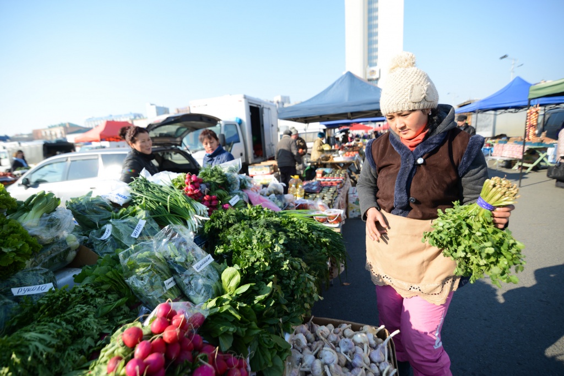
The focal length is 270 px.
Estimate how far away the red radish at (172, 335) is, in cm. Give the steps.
Opposite edges: (178, 327), (166, 342)
Real size ~ 6.7 cm
Size in the image = sqrt((178 - 166)**2 + (342 - 327)**2) = 19 px
Depth = focal length * real size / size in the image = 270 * 6.7 / 19 = 95.2 cm
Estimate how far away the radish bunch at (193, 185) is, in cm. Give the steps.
Opposite edges: (194, 174), (194, 200)
Real size ~ 25.9 cm
Size in the image = 200 - 174 = 26 px
Depth = focal length * real size / size in the image = 270 * 25.9 / 26 = 269.0 cm
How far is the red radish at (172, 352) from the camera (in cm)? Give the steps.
Opposite edges: (173, 343), (173, 360)
Real size ~ 6.1 cm
Size in the image = 360 - 343 = 17 px
Depth = focal length * real size / size in the image = 270 * 6.1 / 17 = 96.9 cm
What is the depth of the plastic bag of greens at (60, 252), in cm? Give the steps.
Opposite edges: (26, 266), (87, 238)
Real size ~ 42.9 cm
Size in the image = sqrt((87 - 26)**2 + (266 - 238)**2) = 67 px
Depth = focal length * real size / size in the image = 270 * 42.9 / 67 = 172.9 cm
